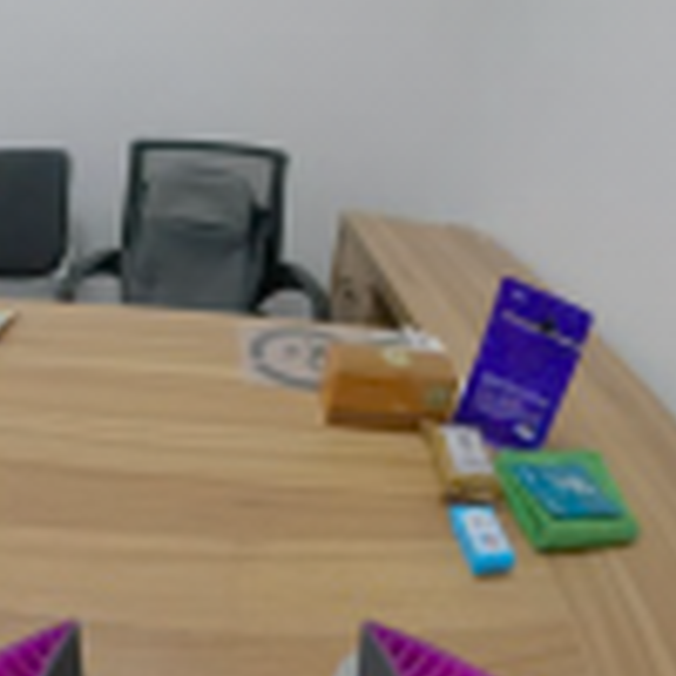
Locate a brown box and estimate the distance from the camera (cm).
<388, 388>, 67.1cm
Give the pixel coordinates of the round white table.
I can't spot any round white table.
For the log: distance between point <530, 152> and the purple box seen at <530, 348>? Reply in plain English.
Between point <530, 152> and the purple box seen at <530, 348>, the distance is 105.9cm.
